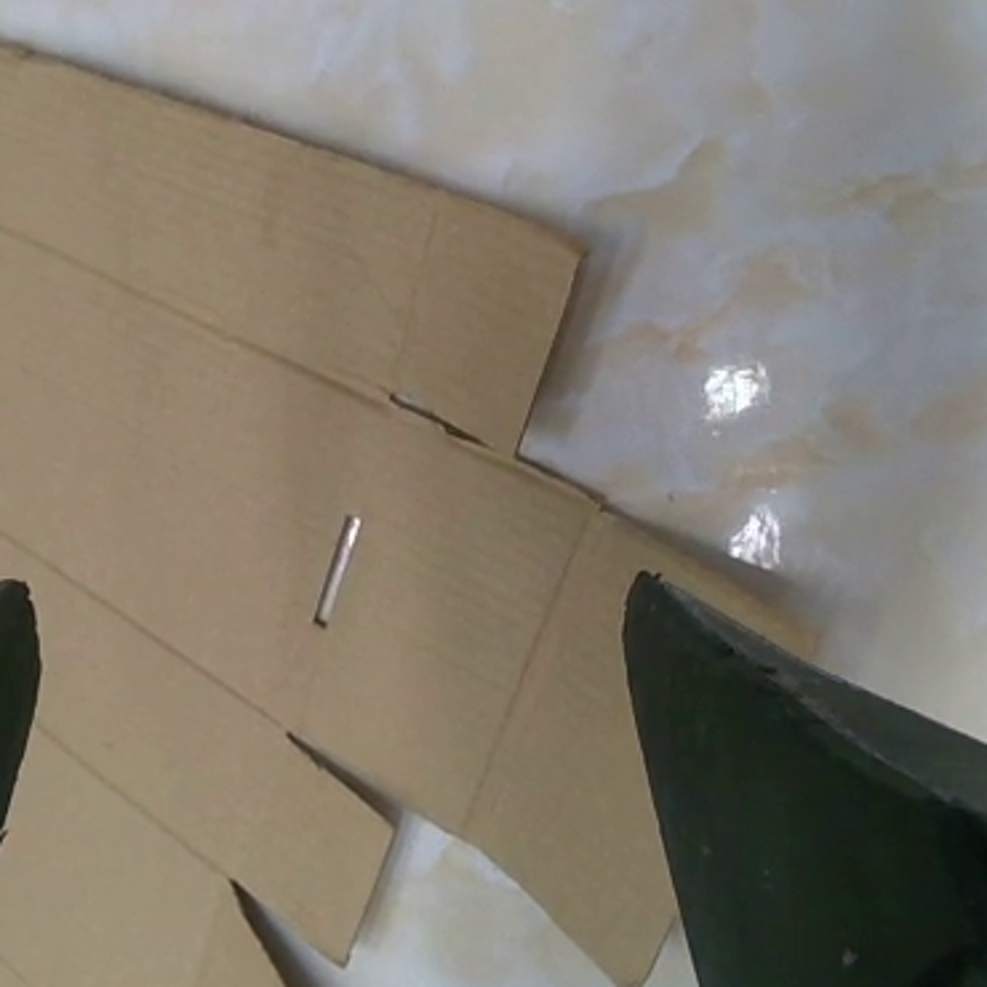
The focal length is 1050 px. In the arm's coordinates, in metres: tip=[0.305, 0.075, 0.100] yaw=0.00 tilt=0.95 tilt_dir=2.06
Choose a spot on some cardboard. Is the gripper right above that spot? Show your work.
Cardboard: pixel (161, 358)
Going straight down, the gripper lands at: (561, 531)
Offset right in the image ≈ -0.113 m
Offset up in the image ≈ 0.037 m
Image right, in the arm's axes = (cos(yaw), sin(yaw)) = (cos(0.00), sin(0.00)) = (1.000, 0.000)
Image up, in the arm's axes = (-sin(yaw), cos(yaw)) = (0.000, 1.000)
Move = offset right × image right + offset up × image up = -0.113 × (1.000, 0.000) + 0.037 × (0.000, 1.000) = (-0.113, 0.037) m
New position = tip + move = (0.305, 0.075) + (-0.113, 0.037) = (0.192, 0.112) m
Distance to move = √((-0.113)² + 0.037²) = 0.119 m
Lined up (within 0.02 m)? 0.119 ≥ 0.02, so no
